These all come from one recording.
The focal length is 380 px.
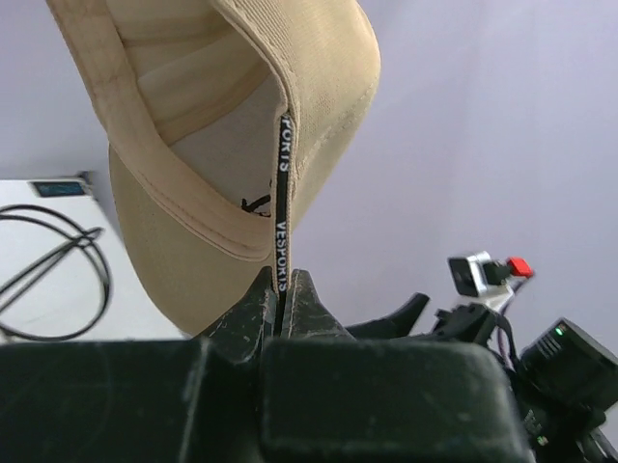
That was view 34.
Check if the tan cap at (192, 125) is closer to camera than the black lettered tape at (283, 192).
no
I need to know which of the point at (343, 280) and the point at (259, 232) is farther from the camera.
point at (343, 280)
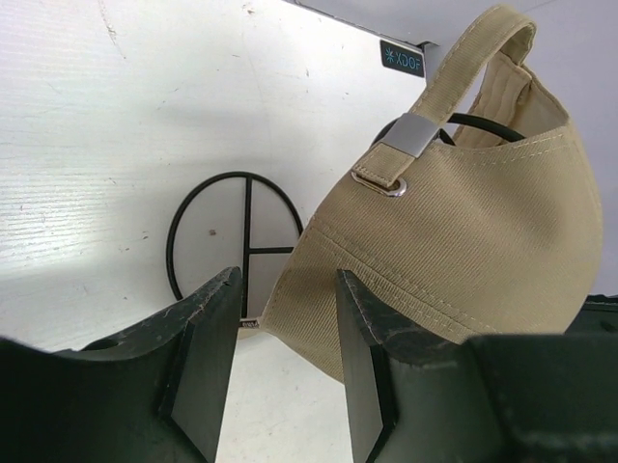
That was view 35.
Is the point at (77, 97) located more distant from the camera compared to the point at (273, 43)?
no
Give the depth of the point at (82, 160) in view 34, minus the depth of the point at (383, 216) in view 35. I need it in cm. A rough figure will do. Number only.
57
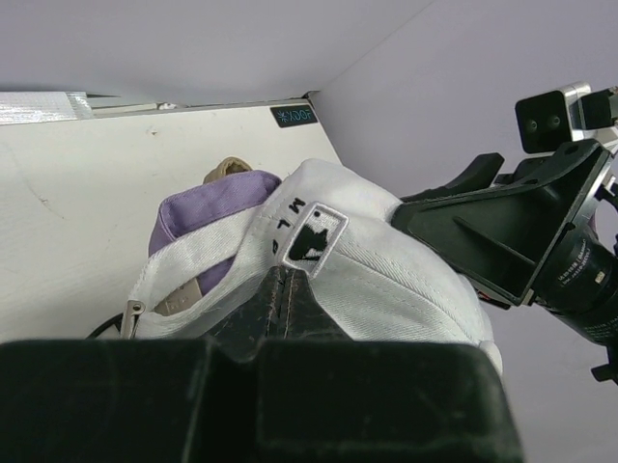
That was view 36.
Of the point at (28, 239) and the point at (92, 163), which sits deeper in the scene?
point at (92, 163)
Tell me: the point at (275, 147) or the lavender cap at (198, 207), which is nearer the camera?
lavender cap at (198, 207)
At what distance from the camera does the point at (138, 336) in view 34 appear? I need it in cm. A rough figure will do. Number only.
67
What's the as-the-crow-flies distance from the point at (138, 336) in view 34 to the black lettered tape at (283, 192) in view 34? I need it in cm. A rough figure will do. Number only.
66
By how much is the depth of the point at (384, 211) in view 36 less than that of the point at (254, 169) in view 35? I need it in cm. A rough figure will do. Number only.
16
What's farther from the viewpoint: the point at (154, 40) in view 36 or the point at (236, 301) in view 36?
point at (154, 40) in view 36
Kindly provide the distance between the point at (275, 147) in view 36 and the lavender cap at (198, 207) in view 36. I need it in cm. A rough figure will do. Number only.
38
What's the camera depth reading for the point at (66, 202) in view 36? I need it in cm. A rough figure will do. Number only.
30
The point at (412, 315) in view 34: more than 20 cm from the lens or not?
yes
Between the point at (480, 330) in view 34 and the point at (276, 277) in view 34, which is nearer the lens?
point at (276, 277) in view 34
